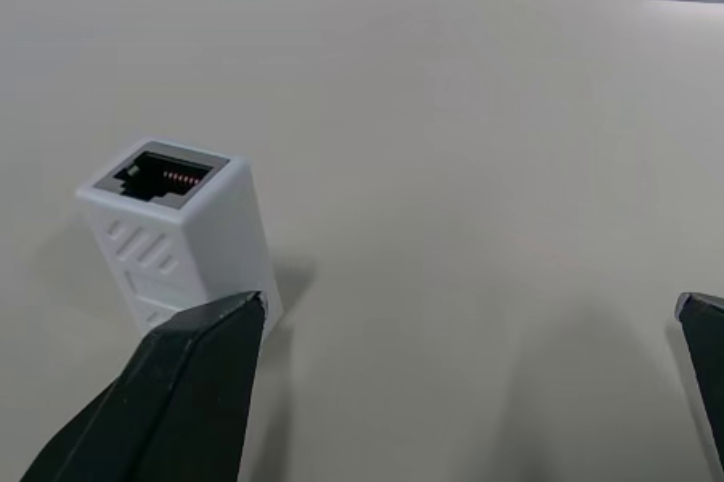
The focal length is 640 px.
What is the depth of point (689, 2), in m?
0.206
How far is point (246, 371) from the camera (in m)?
0.094
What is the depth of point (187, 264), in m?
0.093
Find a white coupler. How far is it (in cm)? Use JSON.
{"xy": [174, 230], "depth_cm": 8.9}
